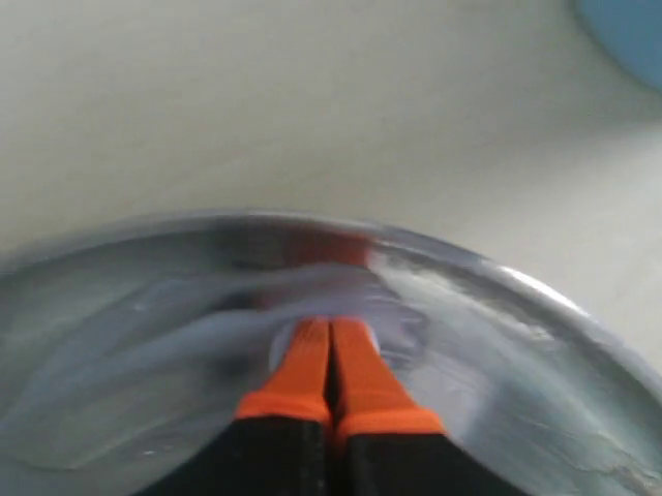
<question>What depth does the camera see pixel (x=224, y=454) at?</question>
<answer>I'd say 6.6 cm.</answer>
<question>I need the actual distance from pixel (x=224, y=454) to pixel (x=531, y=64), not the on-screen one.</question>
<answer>roughly 10.5 cm</answer>
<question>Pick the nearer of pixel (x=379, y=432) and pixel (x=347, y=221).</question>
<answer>Pixel (x=379, y=432), by the look of it.</answer>
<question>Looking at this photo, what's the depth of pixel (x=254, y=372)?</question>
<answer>About 11.9 cm from the camera.</answer>
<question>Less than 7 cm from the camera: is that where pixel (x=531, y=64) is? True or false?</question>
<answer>false</answer>
